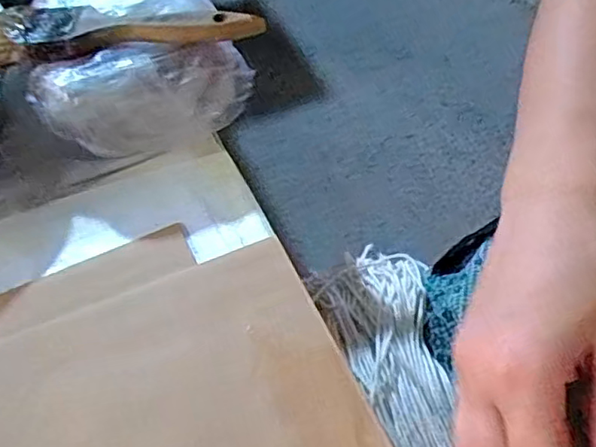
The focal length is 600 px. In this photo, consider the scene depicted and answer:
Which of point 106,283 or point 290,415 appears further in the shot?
point 106,283

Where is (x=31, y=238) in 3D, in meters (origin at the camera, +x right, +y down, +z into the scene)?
(-0.166, 0.010, 0.373)

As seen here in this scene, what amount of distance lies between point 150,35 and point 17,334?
193 millimetres

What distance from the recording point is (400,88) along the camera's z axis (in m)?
1.43

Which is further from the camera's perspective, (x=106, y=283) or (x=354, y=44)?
(x=354, y=44)

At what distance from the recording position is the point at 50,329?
0.33 m

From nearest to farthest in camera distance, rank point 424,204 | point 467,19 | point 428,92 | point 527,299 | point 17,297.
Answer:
point 527,299 → point 17,297 → point 424,204 → point 428,92 → point 467,19

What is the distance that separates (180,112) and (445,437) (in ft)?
0.84

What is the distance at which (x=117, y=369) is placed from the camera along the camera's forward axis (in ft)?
1.03

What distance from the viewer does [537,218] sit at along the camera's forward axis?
24.1 cm

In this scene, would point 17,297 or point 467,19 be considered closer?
point 17,297

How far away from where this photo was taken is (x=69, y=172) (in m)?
0.39

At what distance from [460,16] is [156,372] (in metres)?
1.47

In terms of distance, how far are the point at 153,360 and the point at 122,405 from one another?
0.03 meters

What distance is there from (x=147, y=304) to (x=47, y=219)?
9.8 cm

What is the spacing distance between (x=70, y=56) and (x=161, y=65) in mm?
57

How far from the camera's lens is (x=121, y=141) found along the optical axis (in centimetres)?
38.4

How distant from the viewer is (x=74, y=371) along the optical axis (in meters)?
0.31

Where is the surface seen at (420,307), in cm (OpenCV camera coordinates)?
(8.2, 5.6, 40.0)

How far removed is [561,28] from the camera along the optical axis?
29.9cm

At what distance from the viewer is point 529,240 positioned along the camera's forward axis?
238 mm

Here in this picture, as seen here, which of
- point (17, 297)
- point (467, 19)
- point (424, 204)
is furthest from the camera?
point (467, 19)

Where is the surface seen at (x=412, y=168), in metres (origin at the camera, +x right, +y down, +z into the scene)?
(0.238, -0.115, 1.247)
